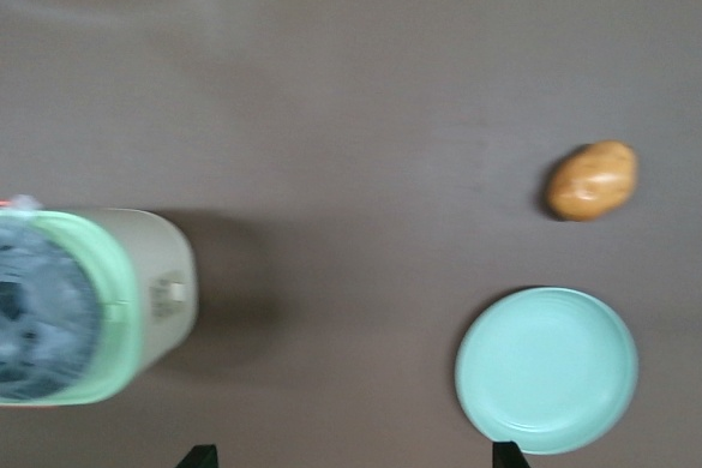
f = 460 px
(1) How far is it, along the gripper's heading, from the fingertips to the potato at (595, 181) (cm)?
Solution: ~31.8 centimeters
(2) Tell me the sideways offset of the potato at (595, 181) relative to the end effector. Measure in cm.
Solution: 21.2 centimeters right
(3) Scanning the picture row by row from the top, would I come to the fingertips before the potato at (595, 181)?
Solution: no
